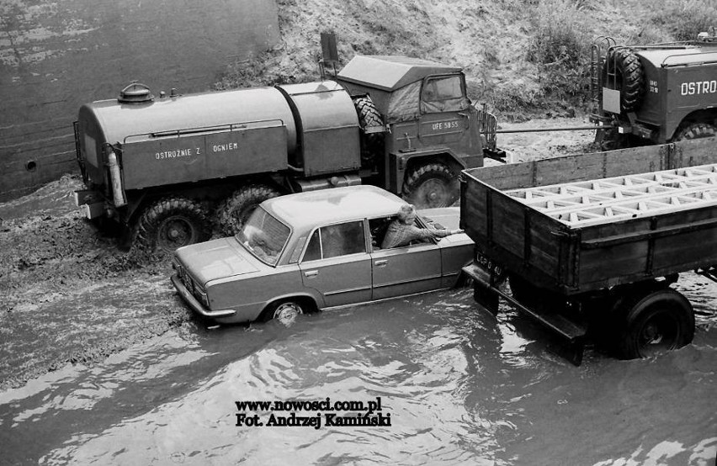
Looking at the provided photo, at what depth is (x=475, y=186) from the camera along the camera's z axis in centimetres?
891

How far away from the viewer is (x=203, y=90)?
54.0ft

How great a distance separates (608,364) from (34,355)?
18.9ft

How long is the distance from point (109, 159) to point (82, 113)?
133 centimetres

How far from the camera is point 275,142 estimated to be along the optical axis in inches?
452

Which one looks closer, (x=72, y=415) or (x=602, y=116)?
(x=72, y=415)

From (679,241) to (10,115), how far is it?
36.3 feet

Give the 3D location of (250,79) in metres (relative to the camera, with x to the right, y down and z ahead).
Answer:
(-2.24, -3.18, 17.06)

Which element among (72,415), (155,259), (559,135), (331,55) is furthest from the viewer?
(559,135)

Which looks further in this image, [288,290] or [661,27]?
[661,27]

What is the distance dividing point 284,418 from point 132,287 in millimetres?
3874

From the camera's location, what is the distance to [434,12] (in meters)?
20.1

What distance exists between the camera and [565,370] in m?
8.10

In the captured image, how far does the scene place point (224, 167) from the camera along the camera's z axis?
37.2ft

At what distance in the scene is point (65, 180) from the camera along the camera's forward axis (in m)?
14.6

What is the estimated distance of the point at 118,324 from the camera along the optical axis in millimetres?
9094

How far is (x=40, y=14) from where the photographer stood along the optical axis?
14227 millimetres

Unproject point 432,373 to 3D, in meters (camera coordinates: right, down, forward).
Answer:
(0.73, 1.38, 8.09)

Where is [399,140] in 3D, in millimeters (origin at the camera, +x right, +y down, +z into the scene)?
(610, -1389, 12320)

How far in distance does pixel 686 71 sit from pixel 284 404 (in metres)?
9.90

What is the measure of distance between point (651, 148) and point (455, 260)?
2.85 m

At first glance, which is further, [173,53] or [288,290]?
[173,53]

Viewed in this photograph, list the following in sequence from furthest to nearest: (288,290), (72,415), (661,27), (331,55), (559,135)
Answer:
(661,27) > (559,135) > (331,55) > (288,290) > (72,415)
